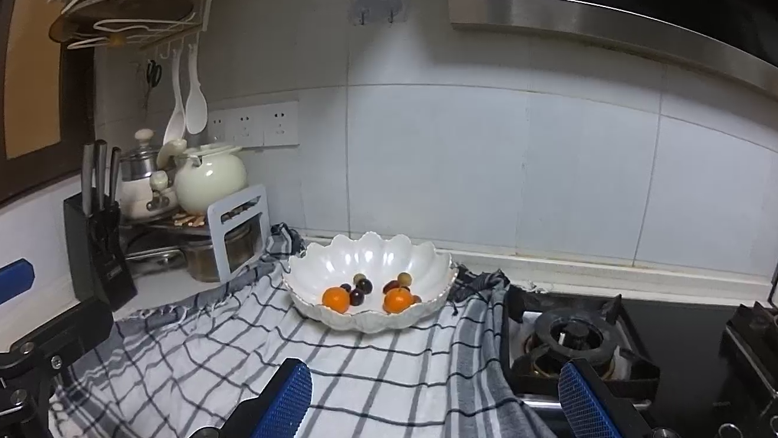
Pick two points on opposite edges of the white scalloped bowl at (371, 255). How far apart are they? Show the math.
Actual size ≈ 27.3 cm
Edge pixels: (284, 274), (448, 289)
Size in the image = sqrt((448 - 284)^2 + (289 - 274)^2) = 165 px
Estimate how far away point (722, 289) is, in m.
0.64
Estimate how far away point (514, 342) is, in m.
0.50
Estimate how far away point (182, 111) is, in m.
0.57
